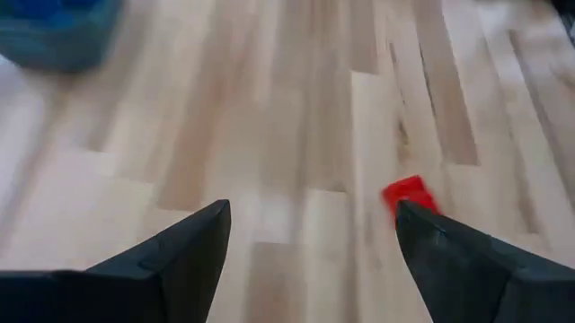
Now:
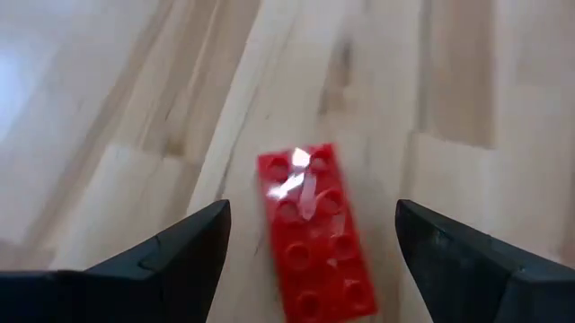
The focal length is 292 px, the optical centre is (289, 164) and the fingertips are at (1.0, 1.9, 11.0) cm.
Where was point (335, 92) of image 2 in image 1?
[403, 149]
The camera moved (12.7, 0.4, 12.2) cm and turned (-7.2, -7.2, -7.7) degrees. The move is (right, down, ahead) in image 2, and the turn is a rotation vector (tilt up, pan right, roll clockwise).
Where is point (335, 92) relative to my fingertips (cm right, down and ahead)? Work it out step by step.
Same point in image 1: (403, 149)
Lens distortion: small
Without the rotation = (403, 149) rotated by (7.2, 7.2, 7.7) degrees = (453, 129)
Shift in x = 453 - 335 = 118 px
Pixels from centre = 453 - 289 = 164 px
Depth = (focal length * move right - pixels from centre * move ahead) / shift = (292 * 12.7 - 164 * 12.2) / 118 = (3708.4 - 2000.8) / 118 = 1707.6 / 118 = 14.5 cm
Right of the camera = (x - centre x) * depth / focal length = (335 - 289) * 14.5 / 292 = 2.3 cm
Down from the camera = (y - centre y) * depth / focal length = (92 - 164) * 14.5 / 292 = -3.6 cm
Offset = (right, down, depth) - fingertips = (2.3, -3.6, 14.5) - (1.0, 1.9, 11.0) = (1.3, -5.5, 3.5) cm
If I closed now, would that point be between the fingertips? no
